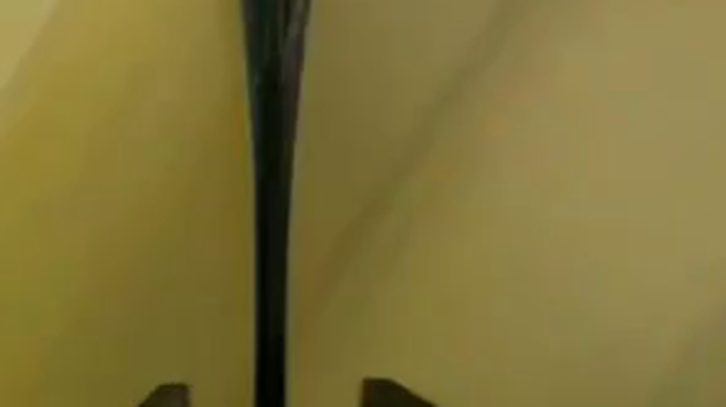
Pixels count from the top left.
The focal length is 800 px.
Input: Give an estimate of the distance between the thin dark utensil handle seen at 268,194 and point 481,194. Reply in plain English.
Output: The 3D distance between the thin dark utensil handle seen at 268,194 and point 481,194 comes to 1.4 in.
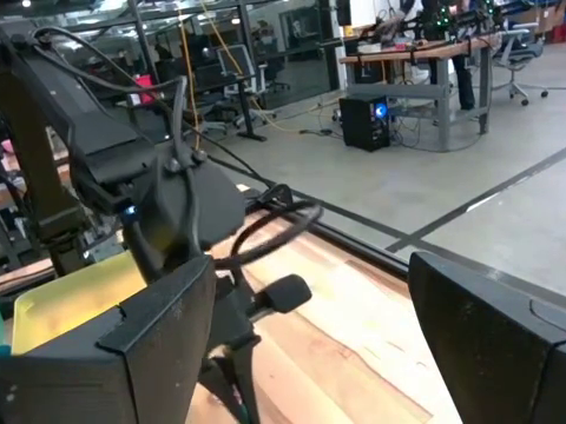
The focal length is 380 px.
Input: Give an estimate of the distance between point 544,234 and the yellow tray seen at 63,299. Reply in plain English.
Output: The 3D distance between point 544,234 and the yellow tray seen at 63,299 comes to 92.3 in.
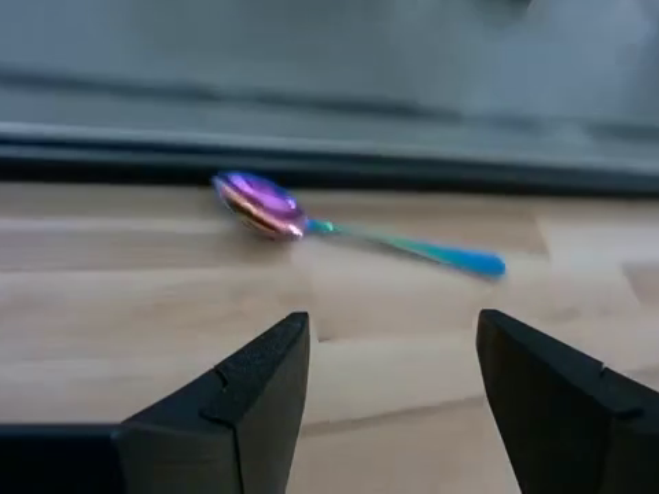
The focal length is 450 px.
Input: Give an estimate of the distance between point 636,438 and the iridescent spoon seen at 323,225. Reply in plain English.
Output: The 3D distance between point 636,438 and the iridescent spoon seen at 323,225 comes to 8.3 in.
